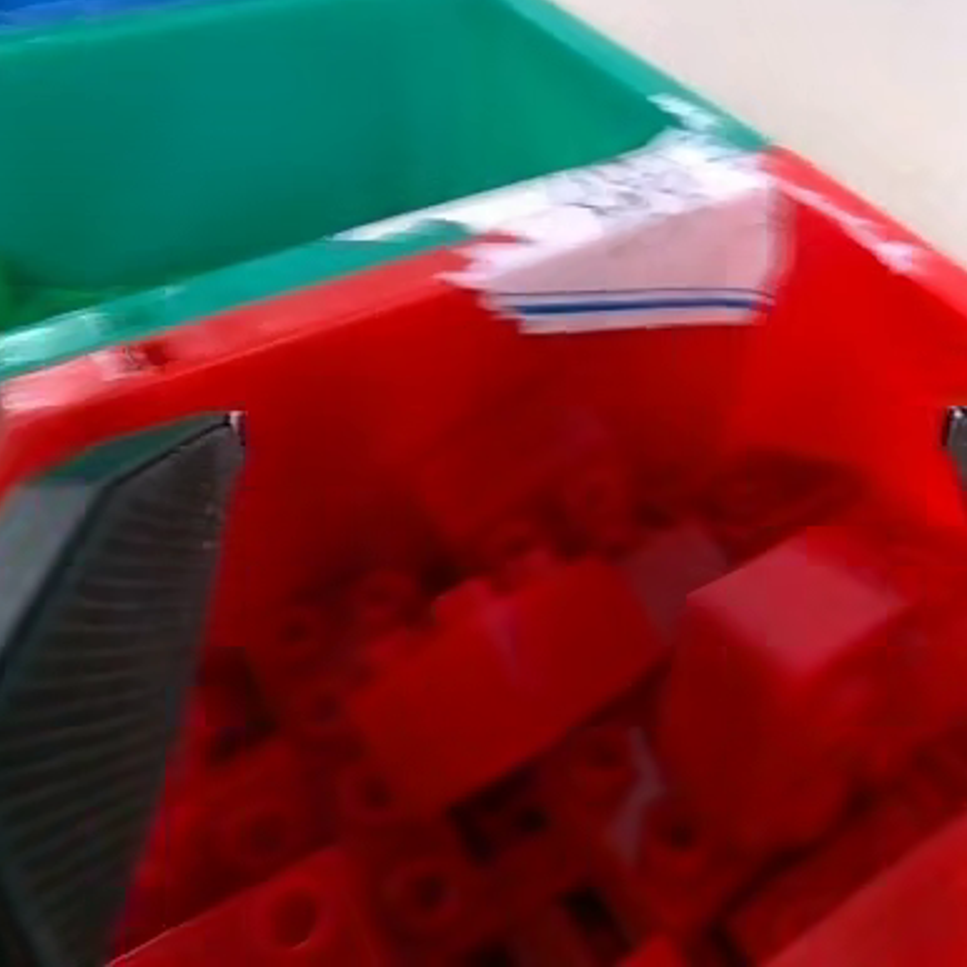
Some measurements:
Teleop here, how wide is the red block at (775, 690) so I can set the jaws?
Answer:
1.2 in
length the red block at (775, 690) please
Answer:
1.8 in
